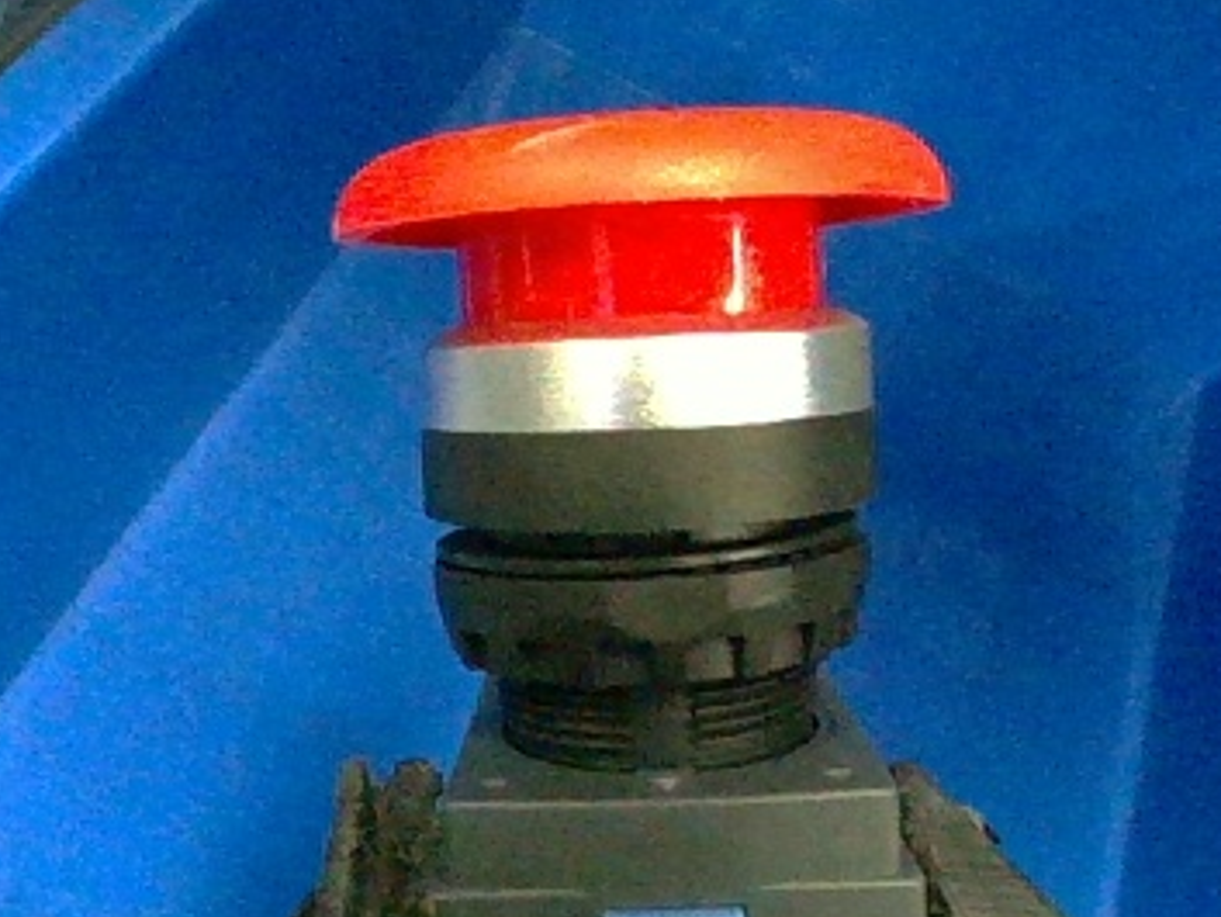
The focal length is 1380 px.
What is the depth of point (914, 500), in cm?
47.9
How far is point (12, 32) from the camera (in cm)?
48.4
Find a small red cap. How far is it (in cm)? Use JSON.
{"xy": [627, 223], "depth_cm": 8.4}
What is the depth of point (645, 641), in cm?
8.4
